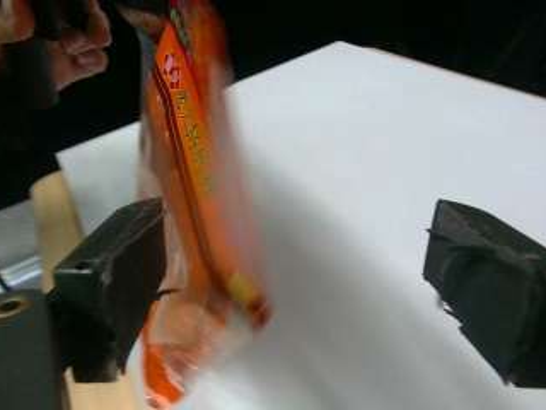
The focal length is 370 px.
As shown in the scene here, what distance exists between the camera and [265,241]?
32.4 cm

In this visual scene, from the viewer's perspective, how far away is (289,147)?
42.8 centimetres

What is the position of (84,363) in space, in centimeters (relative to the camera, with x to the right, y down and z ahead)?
(-3.4, 2.9, 6.6)

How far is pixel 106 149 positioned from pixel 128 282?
18.59 inches

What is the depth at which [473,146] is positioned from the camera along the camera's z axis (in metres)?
0.38

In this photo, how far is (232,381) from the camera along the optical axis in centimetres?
23.7

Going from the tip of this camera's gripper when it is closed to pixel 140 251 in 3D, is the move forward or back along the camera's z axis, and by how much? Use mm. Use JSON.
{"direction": "back", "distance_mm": 35}

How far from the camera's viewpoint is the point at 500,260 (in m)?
0.07

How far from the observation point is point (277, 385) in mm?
231

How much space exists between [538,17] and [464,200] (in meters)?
1.33

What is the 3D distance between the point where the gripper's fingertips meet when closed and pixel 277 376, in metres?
0.16

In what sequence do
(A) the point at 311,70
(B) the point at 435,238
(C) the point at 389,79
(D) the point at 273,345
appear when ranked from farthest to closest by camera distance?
1. (A) the point at 311,70
2. (C) the point at 389,79
3. (D) the point at 273,345
4. (B) the point at 435,238

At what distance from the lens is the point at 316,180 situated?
37.7 centimetres

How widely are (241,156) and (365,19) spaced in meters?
1.29

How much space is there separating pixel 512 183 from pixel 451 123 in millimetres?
109

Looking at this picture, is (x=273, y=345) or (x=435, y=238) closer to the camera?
(x=435, y=238)

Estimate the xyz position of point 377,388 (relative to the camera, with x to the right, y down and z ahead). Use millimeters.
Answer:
(62, 109, 222)

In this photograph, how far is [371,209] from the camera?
1.101 ft

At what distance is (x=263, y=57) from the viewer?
130.8cm

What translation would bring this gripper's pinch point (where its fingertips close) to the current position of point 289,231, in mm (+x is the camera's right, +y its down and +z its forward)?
(10, 17, 217)

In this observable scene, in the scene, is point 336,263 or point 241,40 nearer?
point 336,263

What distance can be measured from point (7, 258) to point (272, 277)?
4.602ft

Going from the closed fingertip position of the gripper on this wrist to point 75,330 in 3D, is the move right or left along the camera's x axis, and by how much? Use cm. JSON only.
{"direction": "left", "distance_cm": 3.9}

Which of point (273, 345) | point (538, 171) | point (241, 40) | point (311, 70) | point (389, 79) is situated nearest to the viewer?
point (273, 345)

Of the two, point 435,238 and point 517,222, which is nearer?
point 435,238

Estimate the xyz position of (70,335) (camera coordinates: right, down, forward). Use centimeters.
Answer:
(-3.6, 2.3, 6.4)

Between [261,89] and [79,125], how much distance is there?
2.506ft
